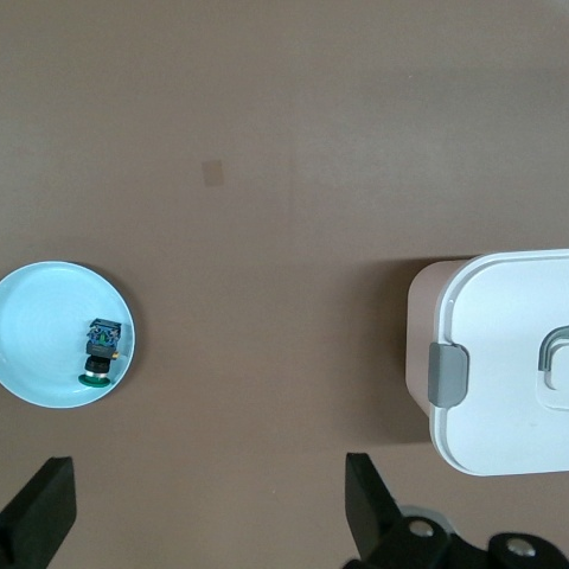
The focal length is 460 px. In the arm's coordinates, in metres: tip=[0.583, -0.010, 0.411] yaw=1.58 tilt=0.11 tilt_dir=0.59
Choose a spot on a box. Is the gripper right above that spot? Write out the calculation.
Box: pixel (523, 362)
Where the gripper would land: (213, 279)
Error right in the image ≈ 0.305 m
Error up in the image ≈ -0.067 m
Image right, in the arm's axes = (cos(yaw), sin(yaw)) = (cos(1.58), sin(1.58)) = (-0.009, 1.000)
Image up, in the arm's axes = (-sin(yaw), cos(yaw)) = (-1.000, -0.009)
Move = error right × image right + error up × image up = 0.305 × (-0.009, 1.000) + (-0.067) × (-1.000, -0.009) = (0.064, 0.306) m
Target = tip + move = (0.583, -0.010) + (0.064, 0.306) = (0.647, 0.296) m
Length of the move = √(0.064² + 0.306²) = 0.313 m
Lined up (within 0.02 m)? 0.313 ≥ 0.02, so no
